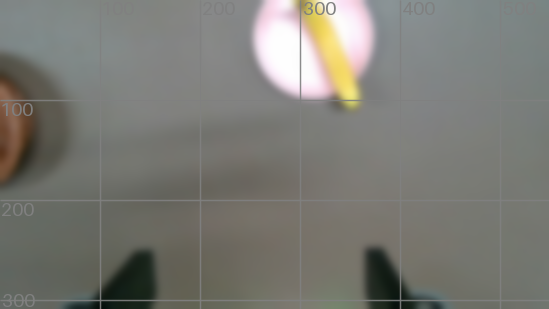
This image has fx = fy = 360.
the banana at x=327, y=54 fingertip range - 0.44 m
